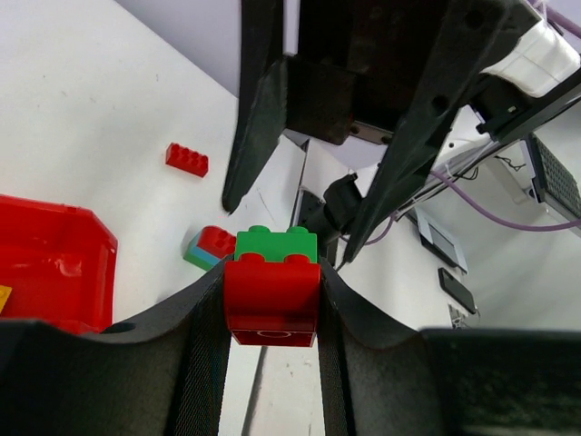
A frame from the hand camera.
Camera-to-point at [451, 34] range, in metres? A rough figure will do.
0.14
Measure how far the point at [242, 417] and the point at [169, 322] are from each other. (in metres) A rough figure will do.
0.40
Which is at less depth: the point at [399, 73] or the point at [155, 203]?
point at [399, 73]
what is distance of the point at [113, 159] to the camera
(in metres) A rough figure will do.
0.49
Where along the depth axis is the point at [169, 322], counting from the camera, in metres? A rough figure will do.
0.08
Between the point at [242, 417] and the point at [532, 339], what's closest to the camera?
point at [532, 339]
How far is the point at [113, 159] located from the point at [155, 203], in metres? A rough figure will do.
0.08
